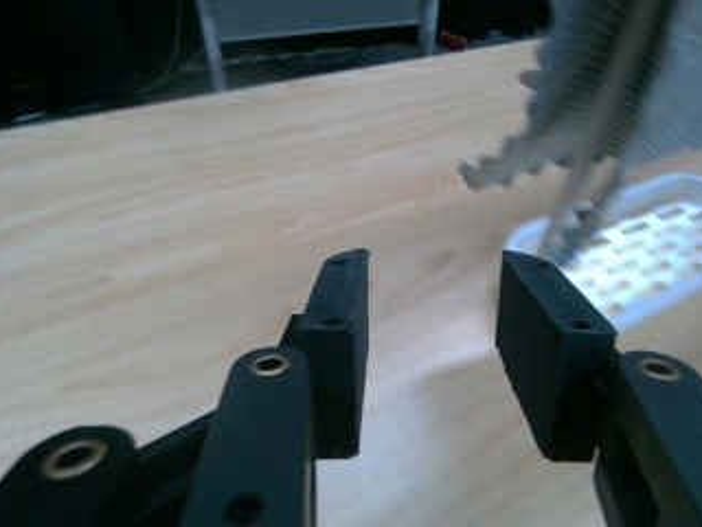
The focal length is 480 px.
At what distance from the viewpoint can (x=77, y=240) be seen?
26.4 centimetres

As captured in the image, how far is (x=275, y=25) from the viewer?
4.849 feet

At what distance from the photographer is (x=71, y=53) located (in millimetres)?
1346

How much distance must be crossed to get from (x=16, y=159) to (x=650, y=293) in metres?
0.377

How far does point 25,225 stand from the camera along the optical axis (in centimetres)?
27.1

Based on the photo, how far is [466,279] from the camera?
244mm

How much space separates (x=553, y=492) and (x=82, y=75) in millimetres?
1589

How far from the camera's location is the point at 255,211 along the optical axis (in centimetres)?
28.2

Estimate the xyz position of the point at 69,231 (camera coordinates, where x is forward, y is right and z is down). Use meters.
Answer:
(0.268, -0.152, -0.017)

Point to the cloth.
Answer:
(692, 75)

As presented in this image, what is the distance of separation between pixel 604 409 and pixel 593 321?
1.3 centimetres

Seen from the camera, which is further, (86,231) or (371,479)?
(86,231)

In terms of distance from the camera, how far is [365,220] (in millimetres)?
277

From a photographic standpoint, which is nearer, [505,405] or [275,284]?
[505,405]

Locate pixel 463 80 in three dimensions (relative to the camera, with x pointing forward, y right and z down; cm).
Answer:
(41.0, 10.0, -16.1)

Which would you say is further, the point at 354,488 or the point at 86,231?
the point at 86,231

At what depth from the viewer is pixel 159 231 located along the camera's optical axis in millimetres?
269

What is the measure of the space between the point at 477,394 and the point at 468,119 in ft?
0.773
